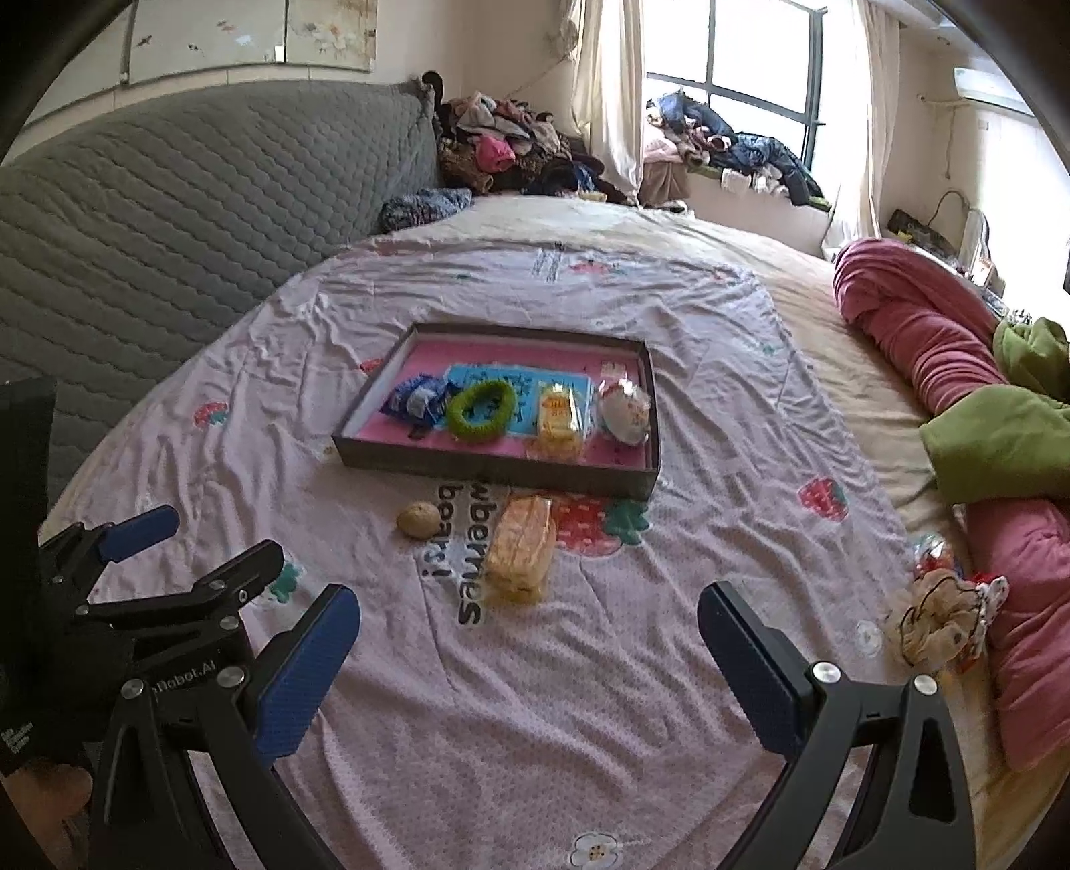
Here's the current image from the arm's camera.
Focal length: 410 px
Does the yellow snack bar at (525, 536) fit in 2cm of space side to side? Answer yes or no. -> no
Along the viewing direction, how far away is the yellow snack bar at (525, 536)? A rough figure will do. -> around 29cm
